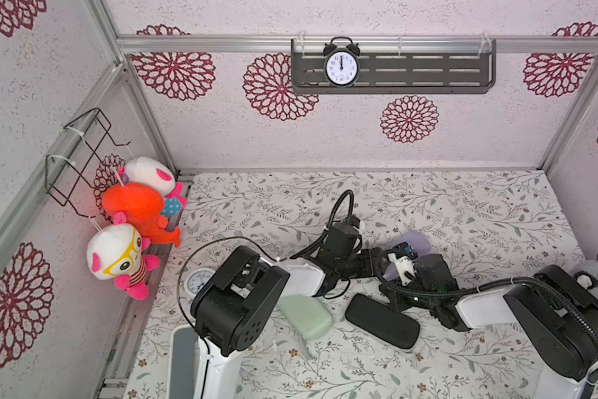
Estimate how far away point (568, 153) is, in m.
1.186
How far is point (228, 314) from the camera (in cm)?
53.8
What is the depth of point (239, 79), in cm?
103.8
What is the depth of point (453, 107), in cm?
112.2
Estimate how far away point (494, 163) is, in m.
1.281
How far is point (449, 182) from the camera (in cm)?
121.8
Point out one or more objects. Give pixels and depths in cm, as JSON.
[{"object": "black alarm clock", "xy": [342, 68], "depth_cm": 92.0}, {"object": "white pink plush doll", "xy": [143, 170], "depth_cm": 96.1}, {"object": "striped plush doll with glasses", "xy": [115, 251], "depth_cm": 81.3}, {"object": "orange plush toy", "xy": [131, 202], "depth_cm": 91.6}, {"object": "grey tray", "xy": [182, 344], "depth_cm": 84.2}]
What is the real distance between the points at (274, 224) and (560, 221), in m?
0.812
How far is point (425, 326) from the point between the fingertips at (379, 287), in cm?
14.2
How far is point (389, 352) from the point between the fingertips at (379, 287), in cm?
16.0
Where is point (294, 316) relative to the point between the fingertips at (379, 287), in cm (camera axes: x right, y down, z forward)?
-20.3, 5.6, -6.5
